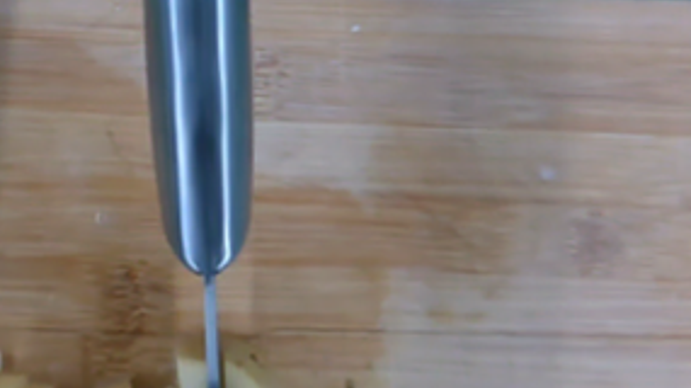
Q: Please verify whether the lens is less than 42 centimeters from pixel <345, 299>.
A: Yes.
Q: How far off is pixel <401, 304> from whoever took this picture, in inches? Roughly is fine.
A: Close to 13 inches.
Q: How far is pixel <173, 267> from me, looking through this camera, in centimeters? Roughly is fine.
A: I'd estimate 31 centimeters.
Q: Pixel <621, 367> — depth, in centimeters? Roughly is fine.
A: Close to 33 centimeters.
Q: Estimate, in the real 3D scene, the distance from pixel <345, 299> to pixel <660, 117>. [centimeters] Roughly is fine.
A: I get 11 centimeters.
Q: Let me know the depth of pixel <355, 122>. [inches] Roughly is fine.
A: Depth: 12 inches.
